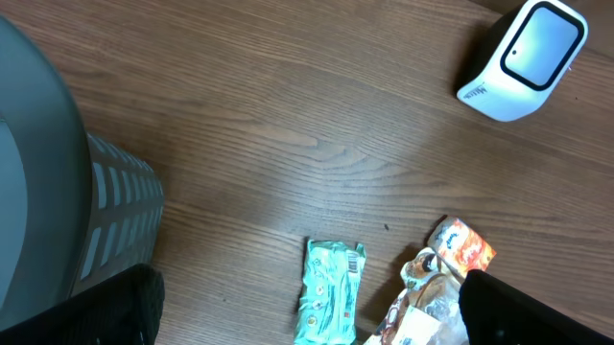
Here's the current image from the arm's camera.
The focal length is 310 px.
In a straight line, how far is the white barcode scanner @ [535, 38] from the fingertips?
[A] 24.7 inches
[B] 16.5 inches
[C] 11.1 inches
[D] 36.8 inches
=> B
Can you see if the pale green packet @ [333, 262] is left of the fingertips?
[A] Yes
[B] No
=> B
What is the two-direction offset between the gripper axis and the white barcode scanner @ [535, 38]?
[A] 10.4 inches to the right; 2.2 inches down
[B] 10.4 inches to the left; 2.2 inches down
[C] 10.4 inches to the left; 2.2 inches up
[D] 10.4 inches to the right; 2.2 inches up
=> D
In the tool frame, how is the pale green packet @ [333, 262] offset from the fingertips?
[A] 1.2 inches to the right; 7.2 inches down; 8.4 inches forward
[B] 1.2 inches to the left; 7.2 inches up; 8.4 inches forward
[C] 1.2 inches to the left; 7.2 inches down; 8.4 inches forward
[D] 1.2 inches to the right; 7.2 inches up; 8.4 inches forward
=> A
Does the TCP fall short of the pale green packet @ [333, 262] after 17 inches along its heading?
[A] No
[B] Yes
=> A
